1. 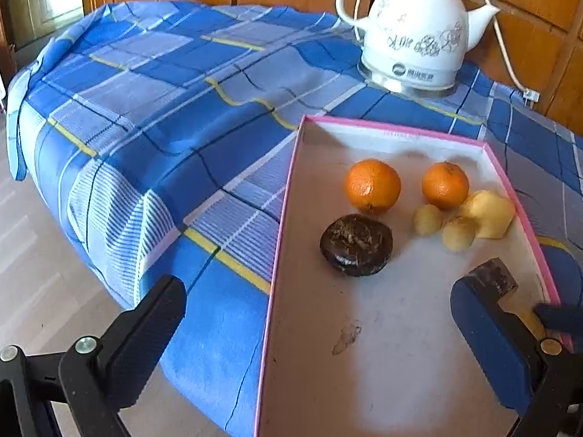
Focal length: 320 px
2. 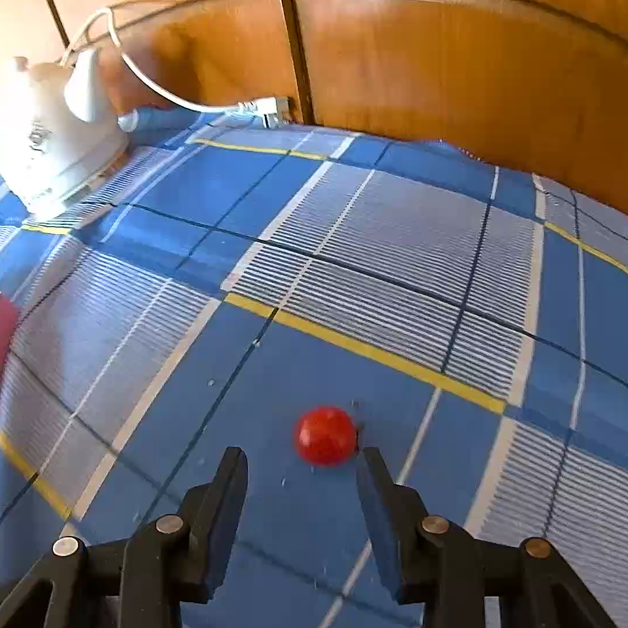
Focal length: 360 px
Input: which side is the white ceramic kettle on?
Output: left
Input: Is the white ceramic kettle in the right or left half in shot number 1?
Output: right
